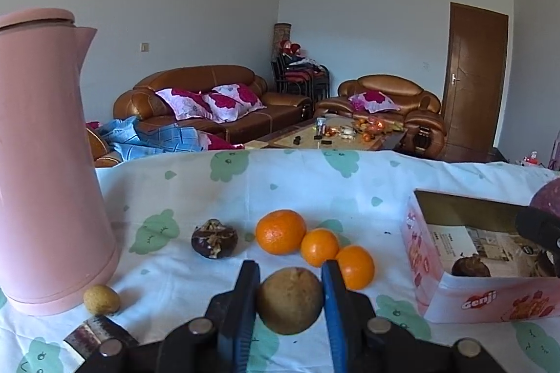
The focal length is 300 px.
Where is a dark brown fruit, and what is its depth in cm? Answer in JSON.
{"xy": [214, 238], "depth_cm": 25.8}
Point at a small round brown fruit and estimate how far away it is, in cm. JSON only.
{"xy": [290, 302], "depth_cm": 10.2}
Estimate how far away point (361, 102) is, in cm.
336.3
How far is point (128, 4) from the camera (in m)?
1.99
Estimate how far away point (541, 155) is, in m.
2.17
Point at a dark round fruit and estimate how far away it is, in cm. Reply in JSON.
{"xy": [470, 266], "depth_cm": 22.5}
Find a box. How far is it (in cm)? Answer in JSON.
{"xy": [460, 295], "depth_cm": 18.5}
